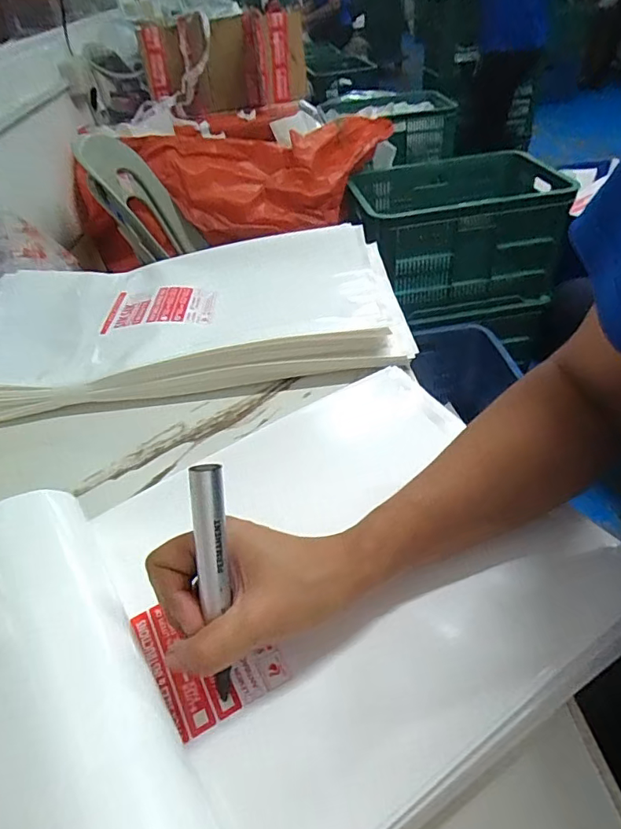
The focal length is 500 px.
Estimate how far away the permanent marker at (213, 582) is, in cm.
25.7
